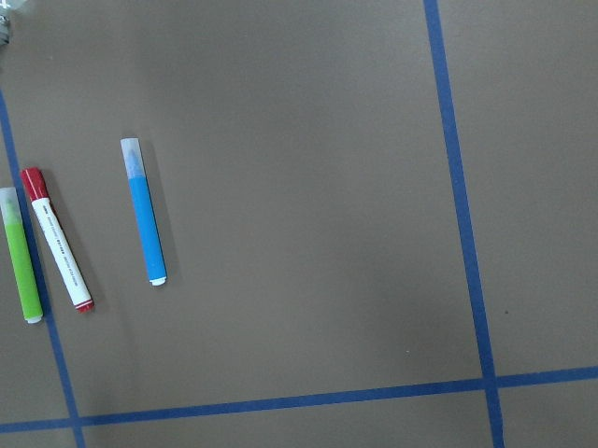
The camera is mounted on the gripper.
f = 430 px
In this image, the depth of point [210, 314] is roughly 39.3 centimetres.
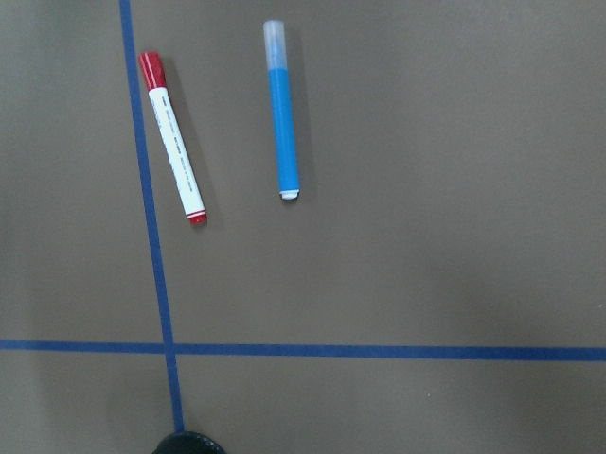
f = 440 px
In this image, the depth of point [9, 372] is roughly 43.6 centimetres.
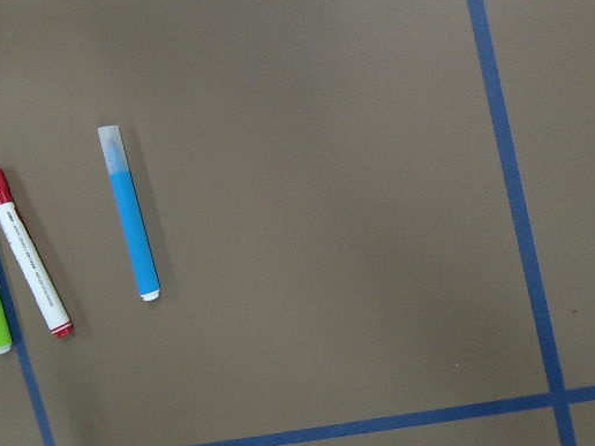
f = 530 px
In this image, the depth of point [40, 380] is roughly 43.9 centimetres.
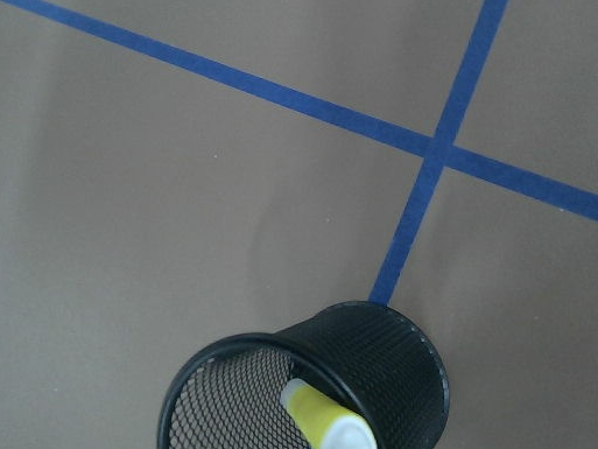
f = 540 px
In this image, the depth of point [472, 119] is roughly 23.9 centimetres.
